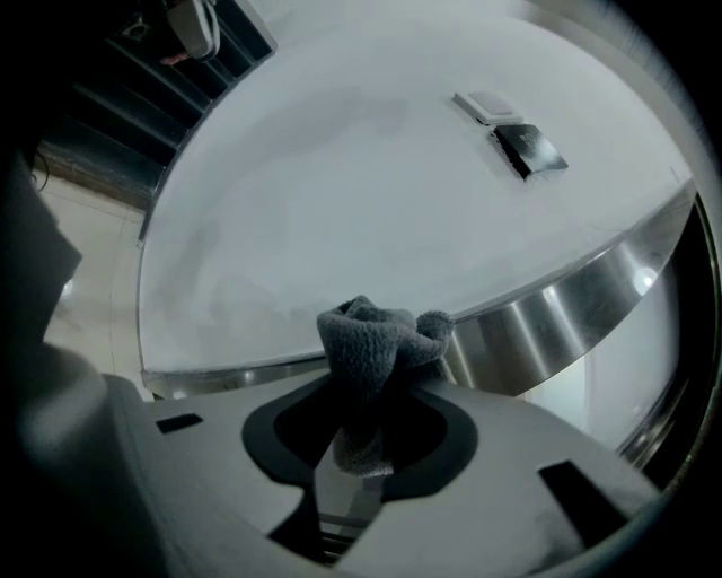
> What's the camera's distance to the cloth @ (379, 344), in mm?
around 74 millimetres
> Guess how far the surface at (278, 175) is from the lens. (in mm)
around 218 millimetres
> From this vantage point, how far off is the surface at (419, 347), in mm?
around 81 millimetres
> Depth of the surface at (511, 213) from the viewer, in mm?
around 127 millimetres
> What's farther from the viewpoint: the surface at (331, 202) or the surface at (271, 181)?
the surface at (271, 181)
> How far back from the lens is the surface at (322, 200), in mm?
around 186 millimetres
